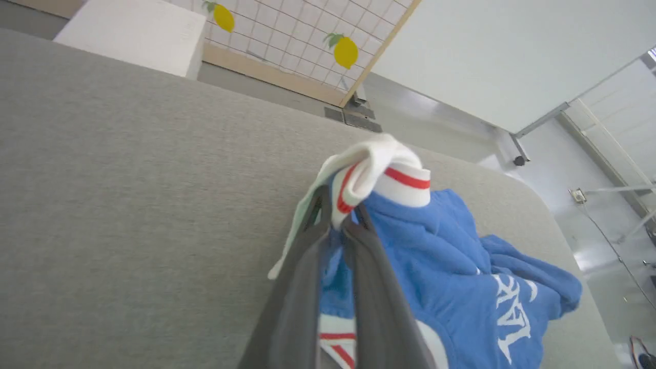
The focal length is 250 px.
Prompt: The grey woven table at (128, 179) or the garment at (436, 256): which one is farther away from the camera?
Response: grey woven table

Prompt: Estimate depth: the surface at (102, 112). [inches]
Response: 7.5

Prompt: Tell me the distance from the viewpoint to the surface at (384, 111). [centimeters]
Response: 108.2

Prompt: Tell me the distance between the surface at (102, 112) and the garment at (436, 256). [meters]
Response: 0.264

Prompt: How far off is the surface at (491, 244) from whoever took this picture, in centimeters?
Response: 31.7

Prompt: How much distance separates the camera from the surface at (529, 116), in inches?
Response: 53.8

